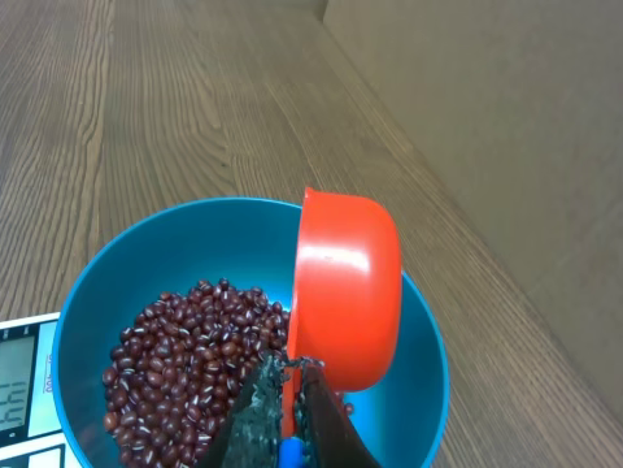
Q: camera distance: the scoop at pixel (348, 293) less than the beans at pixel (192, 358)? Reply YES or NO.
A: YES.
Q: Please estimate how far the beans at pixel (192, 358) lies from the scoop at pixel (348, 293). Use centimeters. Just the number.
A: 12.4
Q: Report the depth value at pixel (566, 319). Use centimeters. Just the number.
A: 36.5
